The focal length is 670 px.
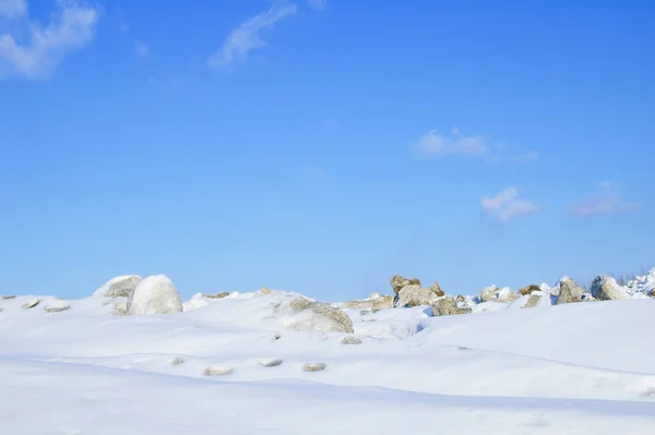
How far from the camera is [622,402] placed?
3.92 metres

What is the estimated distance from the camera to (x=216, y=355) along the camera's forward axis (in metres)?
6.26

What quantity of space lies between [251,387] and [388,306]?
11173mm

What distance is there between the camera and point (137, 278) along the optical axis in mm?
11555

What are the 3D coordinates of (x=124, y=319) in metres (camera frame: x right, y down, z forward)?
(-2.47, 1.25, 8.17)

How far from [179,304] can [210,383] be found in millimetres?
5418

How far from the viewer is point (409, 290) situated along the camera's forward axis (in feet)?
47.0

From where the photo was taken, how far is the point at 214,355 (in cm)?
626

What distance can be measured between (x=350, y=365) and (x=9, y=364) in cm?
249

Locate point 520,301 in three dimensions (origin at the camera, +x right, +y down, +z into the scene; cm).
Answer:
(347, 151, 1205)

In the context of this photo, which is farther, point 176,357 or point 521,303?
point 521,303

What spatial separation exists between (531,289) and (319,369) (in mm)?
11164

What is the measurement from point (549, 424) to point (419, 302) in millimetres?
10257

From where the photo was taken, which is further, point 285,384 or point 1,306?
point 1,306

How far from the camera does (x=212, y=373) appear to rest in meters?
5.30

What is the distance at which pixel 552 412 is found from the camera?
3514mm

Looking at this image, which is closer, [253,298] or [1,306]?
[253,298]

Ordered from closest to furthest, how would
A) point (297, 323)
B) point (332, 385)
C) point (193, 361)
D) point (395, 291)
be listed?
point (332, 385), point (193, 361), point (297, 323), point (395, 291)

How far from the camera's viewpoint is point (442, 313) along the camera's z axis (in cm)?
1078

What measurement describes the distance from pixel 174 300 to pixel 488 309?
564 centimetres

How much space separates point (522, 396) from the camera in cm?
456

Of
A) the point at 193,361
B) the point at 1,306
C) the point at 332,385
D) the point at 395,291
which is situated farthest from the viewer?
the point at 395,291

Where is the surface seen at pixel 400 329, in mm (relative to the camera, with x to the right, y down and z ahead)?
(1013, 1570, 9352)
